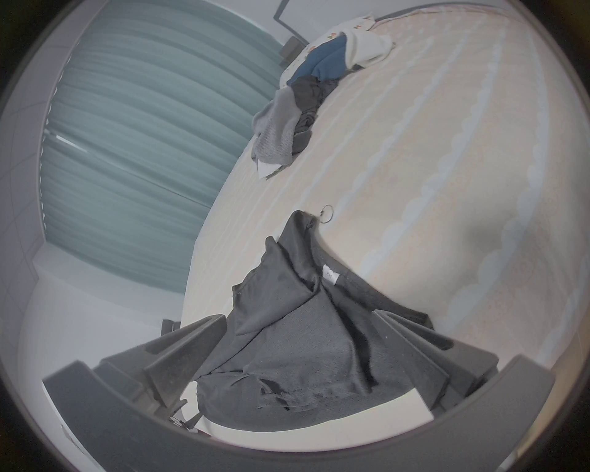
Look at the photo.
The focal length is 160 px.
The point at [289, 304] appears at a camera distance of 17.1 cm.
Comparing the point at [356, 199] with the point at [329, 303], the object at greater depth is the point at [356, 199].
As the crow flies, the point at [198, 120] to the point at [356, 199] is 156.3 cm.
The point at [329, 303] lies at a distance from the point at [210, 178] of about 163.1 cm.
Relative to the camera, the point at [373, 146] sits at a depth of 17.2 cm.
